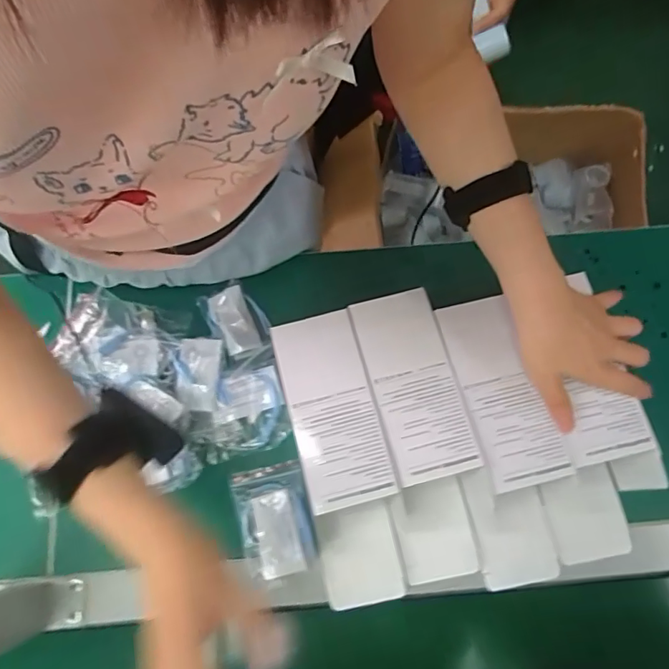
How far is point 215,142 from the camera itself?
0.795ft

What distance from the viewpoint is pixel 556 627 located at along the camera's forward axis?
2.596ft

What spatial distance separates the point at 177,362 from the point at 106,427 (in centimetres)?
12.1

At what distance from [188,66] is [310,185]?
29.9cm

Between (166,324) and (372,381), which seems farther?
(166,324)

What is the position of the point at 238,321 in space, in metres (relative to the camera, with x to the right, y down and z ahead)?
(-0.095, -0.012, 0.489)

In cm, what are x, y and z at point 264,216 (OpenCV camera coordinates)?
(-6.4, -10.8, 45.4)

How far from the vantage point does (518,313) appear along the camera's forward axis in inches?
15.05

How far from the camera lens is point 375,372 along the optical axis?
1.401 ft

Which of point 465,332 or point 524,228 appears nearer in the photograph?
point 524,228

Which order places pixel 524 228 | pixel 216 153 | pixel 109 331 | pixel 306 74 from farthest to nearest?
pixel 109 331
pixel 524 228
pixel 216 153
pixel 306 74

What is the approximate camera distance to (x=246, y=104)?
22.3 cm

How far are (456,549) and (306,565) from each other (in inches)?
5.36

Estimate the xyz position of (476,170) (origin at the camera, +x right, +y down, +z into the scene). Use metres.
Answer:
(0.106, -0.122, 0.370)

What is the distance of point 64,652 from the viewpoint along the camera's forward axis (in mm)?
657

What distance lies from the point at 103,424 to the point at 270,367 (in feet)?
0.542

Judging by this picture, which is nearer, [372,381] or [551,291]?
[551,291]

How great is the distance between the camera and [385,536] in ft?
1.474

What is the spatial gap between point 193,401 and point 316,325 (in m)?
0.139

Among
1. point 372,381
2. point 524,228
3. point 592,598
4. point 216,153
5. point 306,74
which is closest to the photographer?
point 306,74

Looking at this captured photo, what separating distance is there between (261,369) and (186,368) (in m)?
0.071

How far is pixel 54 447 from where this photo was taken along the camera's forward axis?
327 mm

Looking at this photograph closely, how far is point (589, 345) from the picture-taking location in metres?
0.384
